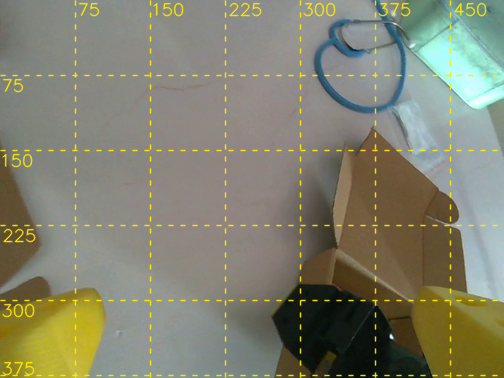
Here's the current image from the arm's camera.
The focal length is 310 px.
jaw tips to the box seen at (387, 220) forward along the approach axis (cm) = 27.4
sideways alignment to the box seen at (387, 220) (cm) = right by 17.1
